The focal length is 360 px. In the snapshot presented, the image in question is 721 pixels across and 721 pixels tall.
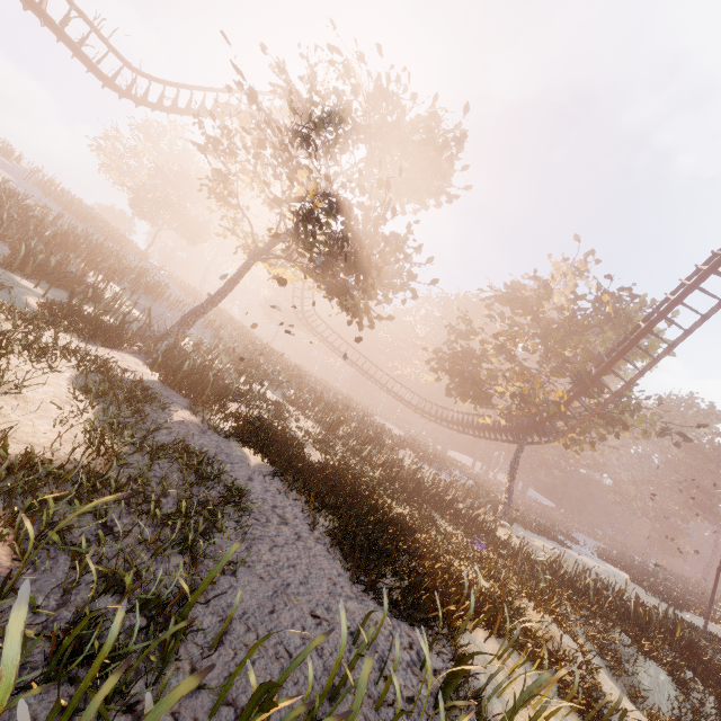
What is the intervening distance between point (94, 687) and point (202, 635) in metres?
1.04

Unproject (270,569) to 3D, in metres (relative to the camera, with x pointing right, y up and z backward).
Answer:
(-1.29, -3.01, -5.20)

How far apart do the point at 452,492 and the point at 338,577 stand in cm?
2313

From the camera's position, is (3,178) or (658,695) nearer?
(658,695)

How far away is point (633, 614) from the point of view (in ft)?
49.1

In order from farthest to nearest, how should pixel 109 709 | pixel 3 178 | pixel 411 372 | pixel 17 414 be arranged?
1. pixel 411 372
2. pixel 3 178
3. pixel 17 414
4. pixel 109 709

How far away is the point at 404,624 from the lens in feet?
19.2

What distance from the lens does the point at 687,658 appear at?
44.2 feet

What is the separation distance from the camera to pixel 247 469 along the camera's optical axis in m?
8.39

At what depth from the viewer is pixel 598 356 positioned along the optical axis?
941 inches

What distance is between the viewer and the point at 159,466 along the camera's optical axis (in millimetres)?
5996

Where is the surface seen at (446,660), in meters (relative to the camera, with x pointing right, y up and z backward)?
(1.33, -4.63, -5.56)

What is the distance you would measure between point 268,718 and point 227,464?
18.0ft

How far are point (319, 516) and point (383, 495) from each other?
6.31 meters

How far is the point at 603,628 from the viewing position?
1190 centimetres

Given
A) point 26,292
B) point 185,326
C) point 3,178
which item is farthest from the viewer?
point 3,178

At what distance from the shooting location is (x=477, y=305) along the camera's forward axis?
193 ft

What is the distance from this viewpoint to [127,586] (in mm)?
3330

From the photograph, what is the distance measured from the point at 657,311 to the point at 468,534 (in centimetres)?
1498

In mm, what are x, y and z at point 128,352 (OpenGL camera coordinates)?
(-7360, 269, -11461)

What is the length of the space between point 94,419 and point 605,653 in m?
15.6

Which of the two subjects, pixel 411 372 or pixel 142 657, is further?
pixel 411 372
